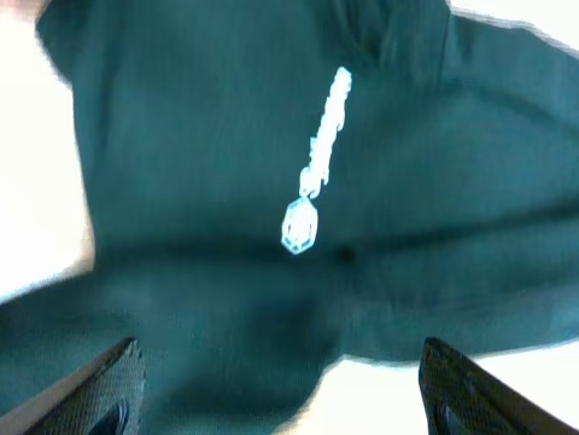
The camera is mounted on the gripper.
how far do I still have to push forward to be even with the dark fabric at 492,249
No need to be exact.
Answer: 7 in from the fingertips.
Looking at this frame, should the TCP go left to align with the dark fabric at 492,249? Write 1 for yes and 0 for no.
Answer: 0
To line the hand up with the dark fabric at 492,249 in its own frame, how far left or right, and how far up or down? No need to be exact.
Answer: Move the gripper 6 in to the right and 3 in down.
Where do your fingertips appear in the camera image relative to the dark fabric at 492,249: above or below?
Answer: The fingertips appear below the dark fabric at 492,249 in the camera image.
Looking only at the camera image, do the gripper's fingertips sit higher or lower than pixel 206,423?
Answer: In the camera image, the gripper's fingertips appear higher than pixel 206,423.
